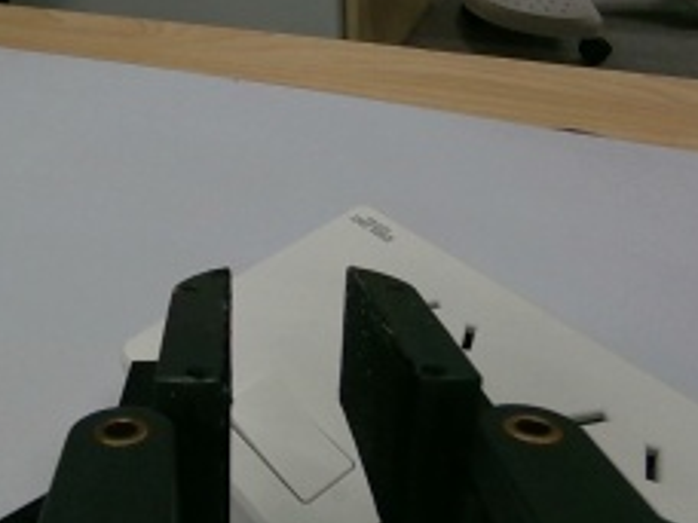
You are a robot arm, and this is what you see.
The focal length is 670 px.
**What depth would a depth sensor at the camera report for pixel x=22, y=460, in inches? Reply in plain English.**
Maybe 6.3 inches.

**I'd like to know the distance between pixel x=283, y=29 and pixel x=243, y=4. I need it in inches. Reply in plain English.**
~4.1 inches

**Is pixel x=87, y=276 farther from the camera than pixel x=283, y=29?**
No

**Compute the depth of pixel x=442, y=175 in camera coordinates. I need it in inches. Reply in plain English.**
Maybe 10.0 inches.

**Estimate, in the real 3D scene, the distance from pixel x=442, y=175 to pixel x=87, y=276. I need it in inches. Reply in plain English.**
Best guess: 5.2 inches.

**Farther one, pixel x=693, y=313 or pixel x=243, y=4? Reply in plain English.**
That would be pixel x=243, y=4.

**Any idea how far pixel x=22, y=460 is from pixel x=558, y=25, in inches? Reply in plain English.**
I get 67.7 inches.

